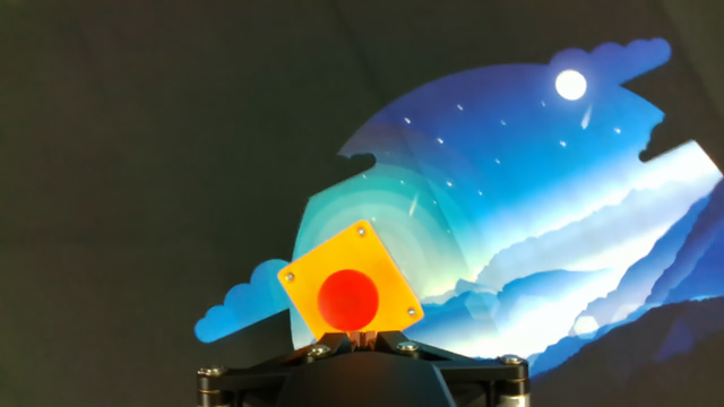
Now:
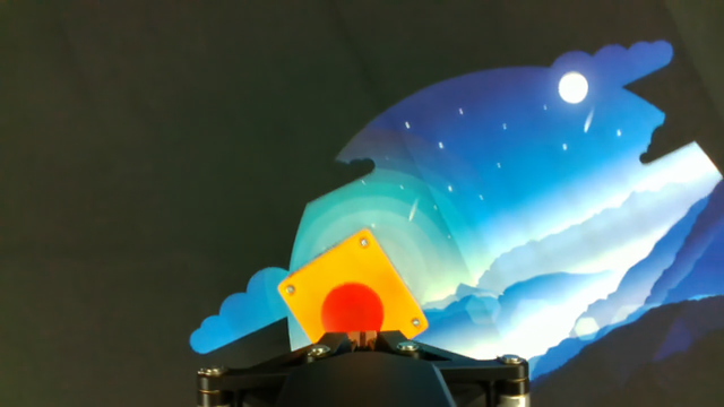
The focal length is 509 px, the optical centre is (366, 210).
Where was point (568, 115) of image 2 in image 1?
[566, 112]
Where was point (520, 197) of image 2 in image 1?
[519, 193]
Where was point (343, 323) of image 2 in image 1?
[339, 310]
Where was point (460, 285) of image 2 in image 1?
[460, 280]
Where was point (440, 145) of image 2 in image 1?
[439, 140]
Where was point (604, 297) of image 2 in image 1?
[604, 296]
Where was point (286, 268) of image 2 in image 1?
[289, 260]
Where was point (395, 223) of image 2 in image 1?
[395, 217]
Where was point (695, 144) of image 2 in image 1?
[694, 142]
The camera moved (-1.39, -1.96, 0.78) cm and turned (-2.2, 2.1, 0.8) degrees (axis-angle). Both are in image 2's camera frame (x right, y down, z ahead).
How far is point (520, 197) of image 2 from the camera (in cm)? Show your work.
Same point in image 1: (519, 193)
Lens distortion: small
Without the rotation = (519, 193) rotated by (2.2, -2.1, -0.8) degrees = (499, 172)
Parallax in y = 172 - 197 = -25 px
Pixels from centre = 172 - 210 = -38 px
Depth = (focal length * move down - pixels from centre * move ahead) / parallax = (509 * (-1.96) - (-38) * 0.78) / (-25) = (-997.64 - (-29.64)) / (-25) = -968 / (-25) = 38.7 cm
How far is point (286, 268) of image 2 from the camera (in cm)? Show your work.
Same point in image 1: (289, 260)
Lens distortion: small
Without the rotation = (289, 260) rotated by (2.2, -2.1, -0.8) degrees = (271, 242)
Parallax in y = 242 - 268 = -26 px
Pixels from centre = 242 - 210 = 32 px
Depth = (focal length * move down - pixels from centre * move ahead) / parallax = (509 * (-1.96) - 32 * 0.78) / (-26) = (-997.64 - 24.96) / (-26) = -1022.6 / (-26) = 39.3 cm
